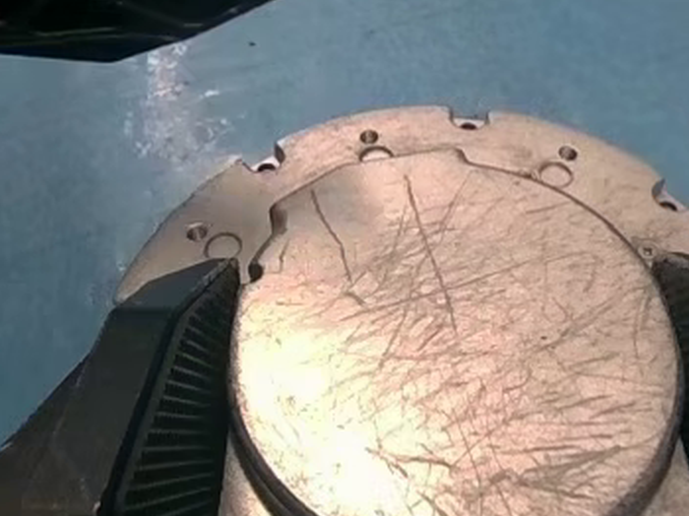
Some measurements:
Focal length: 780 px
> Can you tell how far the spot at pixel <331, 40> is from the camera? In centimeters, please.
Estimated at 20.1 centimeters.
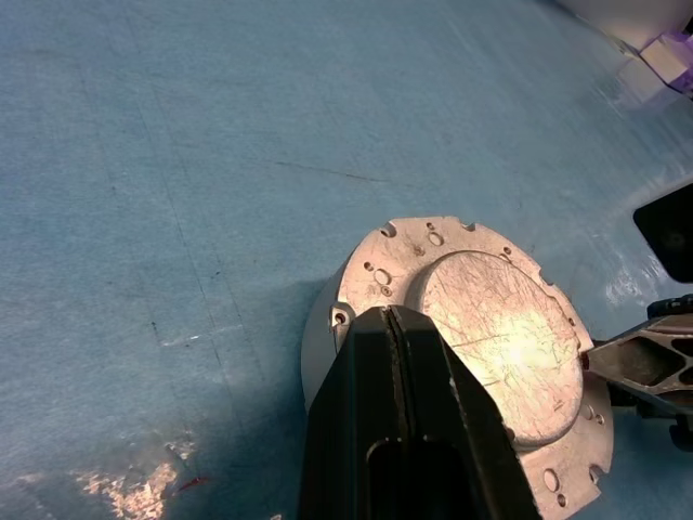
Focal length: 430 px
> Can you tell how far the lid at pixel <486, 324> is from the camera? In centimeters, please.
Estimated at 11.7 centimeters.
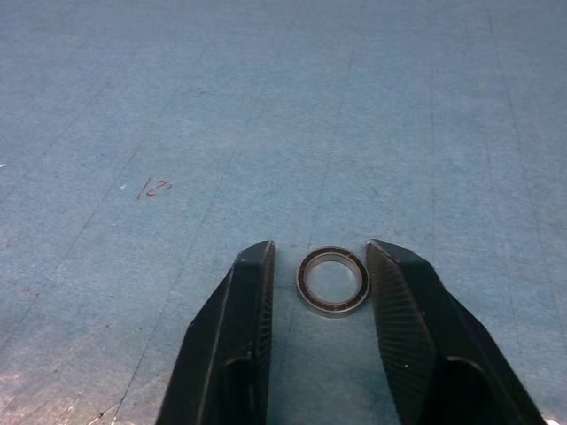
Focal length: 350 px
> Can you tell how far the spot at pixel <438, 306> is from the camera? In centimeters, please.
Estimated at 6.7 centimeters.
